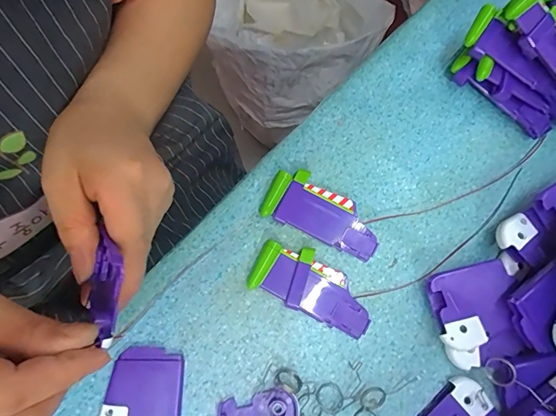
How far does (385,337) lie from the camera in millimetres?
291

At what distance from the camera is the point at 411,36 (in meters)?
0.36

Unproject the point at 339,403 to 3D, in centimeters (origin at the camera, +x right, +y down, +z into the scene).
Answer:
(4.2, 13.4, 27.9)

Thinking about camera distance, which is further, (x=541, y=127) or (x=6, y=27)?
(x=541, y=127)

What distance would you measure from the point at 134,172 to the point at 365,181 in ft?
0.59

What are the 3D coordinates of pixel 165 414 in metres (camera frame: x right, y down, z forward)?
(-0.074, 0.136, 0.268)

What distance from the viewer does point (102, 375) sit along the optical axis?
0.906 ft

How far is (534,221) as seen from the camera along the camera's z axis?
0.29m

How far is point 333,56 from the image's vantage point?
0.71 m

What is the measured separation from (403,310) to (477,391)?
69 mm

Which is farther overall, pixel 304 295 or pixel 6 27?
pixel 304 295

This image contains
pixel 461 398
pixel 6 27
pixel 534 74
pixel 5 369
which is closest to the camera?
pixel 5 369

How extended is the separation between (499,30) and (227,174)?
28.2 centimetres

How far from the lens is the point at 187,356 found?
0.28 metres

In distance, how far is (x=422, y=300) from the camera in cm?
29.8

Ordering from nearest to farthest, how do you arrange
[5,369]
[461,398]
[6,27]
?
1. [5,369]
2. [6,27]
3. [461,398]

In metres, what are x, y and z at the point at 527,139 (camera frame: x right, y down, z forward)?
(0.206, -0.057, 0.335)

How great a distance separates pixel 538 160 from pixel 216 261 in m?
0.27

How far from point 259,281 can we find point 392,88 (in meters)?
0.20

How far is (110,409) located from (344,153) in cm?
24.8

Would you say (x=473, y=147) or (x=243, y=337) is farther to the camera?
(x=473, y=147)

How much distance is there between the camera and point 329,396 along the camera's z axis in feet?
0.92

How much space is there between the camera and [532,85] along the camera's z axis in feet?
1.04
